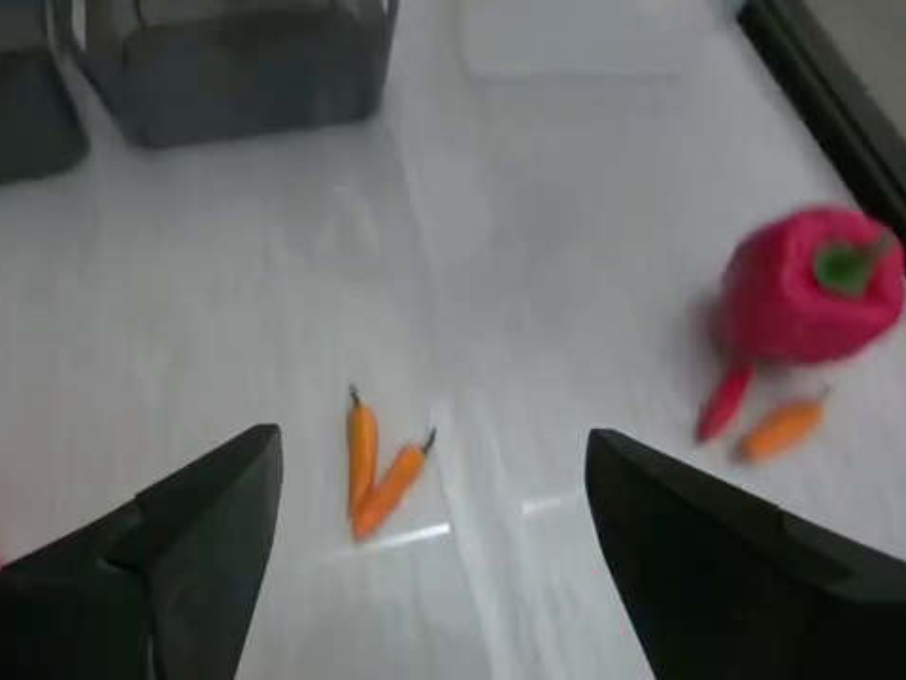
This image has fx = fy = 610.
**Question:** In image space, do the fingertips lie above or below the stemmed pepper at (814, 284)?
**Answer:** below

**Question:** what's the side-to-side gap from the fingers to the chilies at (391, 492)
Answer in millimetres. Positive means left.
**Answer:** 6

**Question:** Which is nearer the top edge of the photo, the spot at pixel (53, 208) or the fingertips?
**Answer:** the spot at pixel (53, 208)

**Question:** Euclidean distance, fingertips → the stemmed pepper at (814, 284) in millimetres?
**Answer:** 274

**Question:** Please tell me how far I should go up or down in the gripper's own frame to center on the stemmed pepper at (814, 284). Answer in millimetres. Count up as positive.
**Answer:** -21

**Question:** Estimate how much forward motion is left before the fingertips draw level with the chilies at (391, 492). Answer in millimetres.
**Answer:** 164

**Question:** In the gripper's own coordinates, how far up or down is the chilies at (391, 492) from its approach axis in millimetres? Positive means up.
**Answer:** -121

